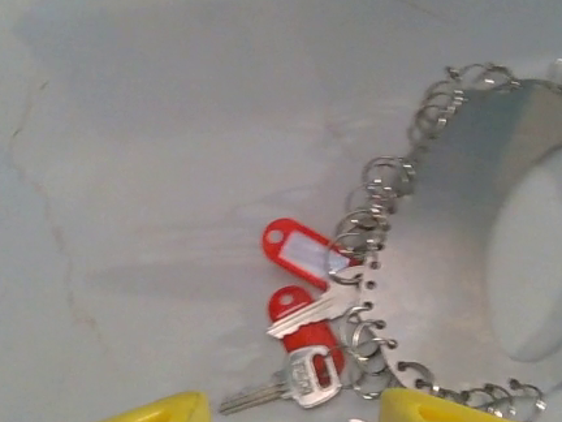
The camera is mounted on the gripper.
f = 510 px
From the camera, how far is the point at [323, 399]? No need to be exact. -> It's about 0.21m away.
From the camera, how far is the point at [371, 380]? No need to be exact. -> It's about 0.21m away.
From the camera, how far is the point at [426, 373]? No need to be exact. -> It's about 0.21m away.
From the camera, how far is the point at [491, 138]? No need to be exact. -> It's about 0.26m away.
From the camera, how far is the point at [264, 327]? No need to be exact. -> It's about 0.24m away.
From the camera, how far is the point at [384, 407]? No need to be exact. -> It's about 0.09m away.
